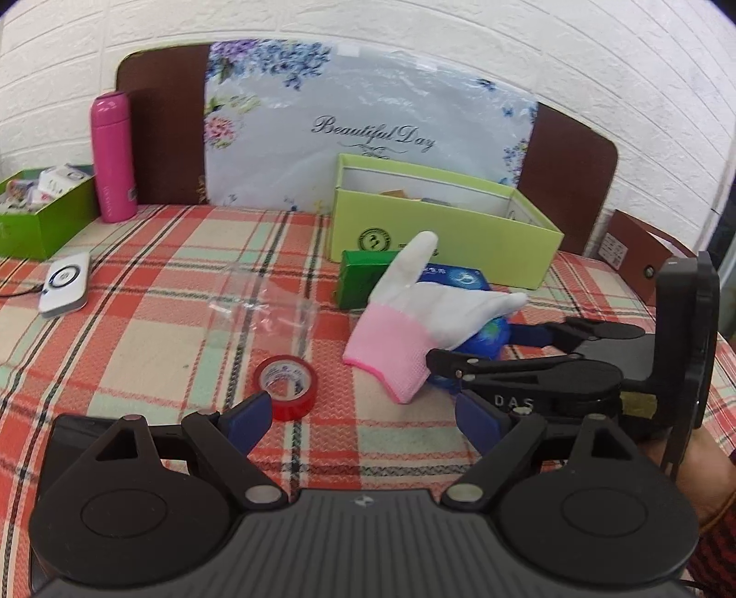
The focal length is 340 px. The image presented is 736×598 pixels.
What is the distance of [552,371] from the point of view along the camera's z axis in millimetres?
160

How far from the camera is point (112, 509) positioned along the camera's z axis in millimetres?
44

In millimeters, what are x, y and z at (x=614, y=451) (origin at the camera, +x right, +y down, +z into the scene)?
(68, 38, 68)

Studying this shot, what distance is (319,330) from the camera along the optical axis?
11.78 inches

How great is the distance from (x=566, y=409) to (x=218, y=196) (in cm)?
50.9

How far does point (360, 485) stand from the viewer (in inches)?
7.70

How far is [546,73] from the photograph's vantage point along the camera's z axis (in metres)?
0.39

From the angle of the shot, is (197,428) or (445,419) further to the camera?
(445,419)

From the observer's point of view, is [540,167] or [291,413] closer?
[291,413]

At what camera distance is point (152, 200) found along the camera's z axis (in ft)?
1.49

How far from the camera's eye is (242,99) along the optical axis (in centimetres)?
37.8

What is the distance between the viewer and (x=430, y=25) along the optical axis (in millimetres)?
349

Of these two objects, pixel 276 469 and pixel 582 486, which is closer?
pixel 582 486

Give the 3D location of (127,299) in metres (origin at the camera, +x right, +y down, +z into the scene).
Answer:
(-0.232, -0.012, 0.279)

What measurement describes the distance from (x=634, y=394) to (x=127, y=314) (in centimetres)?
38.2

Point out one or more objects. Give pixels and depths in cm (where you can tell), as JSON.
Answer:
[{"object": "green tray", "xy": [46, 215]}, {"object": "pink bottle", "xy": [112, 156], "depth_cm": 34.6}, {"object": "pink cuff", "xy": [393, 345], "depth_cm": 25.7}, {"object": "brown box", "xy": [644, 257], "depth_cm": 46.0}, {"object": "dark green box", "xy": [363, 275], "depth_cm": 29.2}, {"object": "light green box", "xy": [441, 234]}]

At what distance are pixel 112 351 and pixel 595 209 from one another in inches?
29.23

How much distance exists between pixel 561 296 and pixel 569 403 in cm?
34.2
